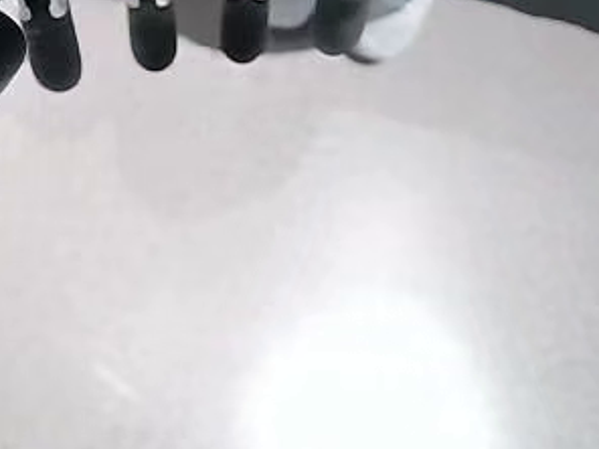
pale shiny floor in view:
1
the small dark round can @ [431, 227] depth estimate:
no small dark round can in view
